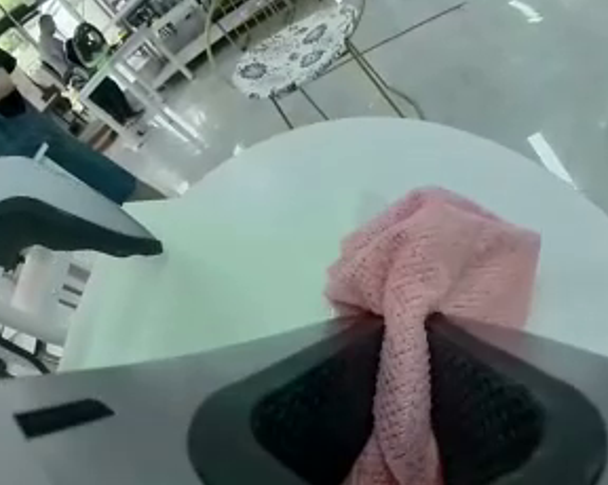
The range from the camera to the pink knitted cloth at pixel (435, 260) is 0.105 metres.
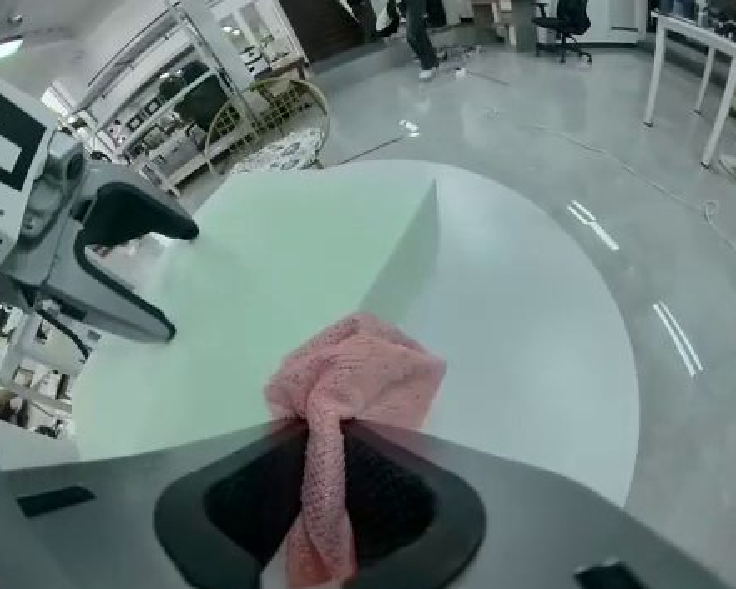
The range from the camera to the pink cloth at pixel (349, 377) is 0.103 metres.
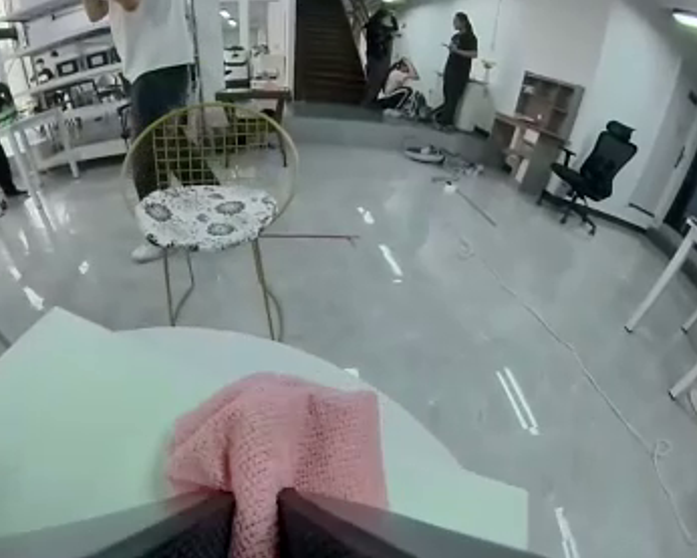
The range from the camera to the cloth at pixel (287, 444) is 0.098 metres.
